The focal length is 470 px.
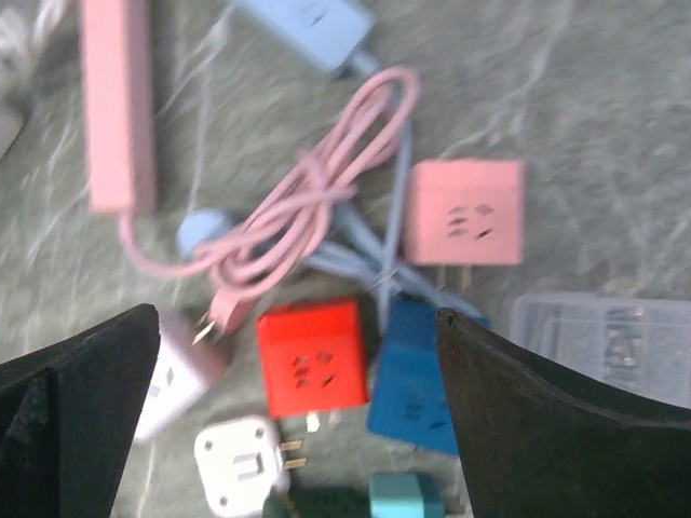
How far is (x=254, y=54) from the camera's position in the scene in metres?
0.323

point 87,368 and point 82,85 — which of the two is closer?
point 87,368

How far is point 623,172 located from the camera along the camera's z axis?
0.330 metres

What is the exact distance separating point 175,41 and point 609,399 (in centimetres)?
34.1

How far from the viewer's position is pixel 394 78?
29.8 centimetres

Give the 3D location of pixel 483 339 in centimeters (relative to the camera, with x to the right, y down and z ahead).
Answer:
(3.2, 1.9, 11.3)

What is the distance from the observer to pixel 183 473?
0.328m

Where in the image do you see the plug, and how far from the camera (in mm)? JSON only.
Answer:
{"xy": [403, 496], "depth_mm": 296}

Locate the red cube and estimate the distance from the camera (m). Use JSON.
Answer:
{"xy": [311, 356], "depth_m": 0.268}

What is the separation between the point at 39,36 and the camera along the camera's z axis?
28.0 centimetres

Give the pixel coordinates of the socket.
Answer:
[322, 505]

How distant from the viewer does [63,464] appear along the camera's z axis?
8.9cm

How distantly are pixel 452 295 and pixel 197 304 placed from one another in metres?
0.176

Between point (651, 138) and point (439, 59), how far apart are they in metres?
0.153

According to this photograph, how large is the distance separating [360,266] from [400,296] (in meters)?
0.033

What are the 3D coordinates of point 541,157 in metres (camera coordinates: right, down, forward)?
(0.133, -0.070, 0.329)

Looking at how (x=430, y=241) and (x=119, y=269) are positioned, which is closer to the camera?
(x=430, y=241)

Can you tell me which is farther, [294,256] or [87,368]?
[294,256]

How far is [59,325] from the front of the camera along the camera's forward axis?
32.4 centimetres

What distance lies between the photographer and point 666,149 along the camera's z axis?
330 mm
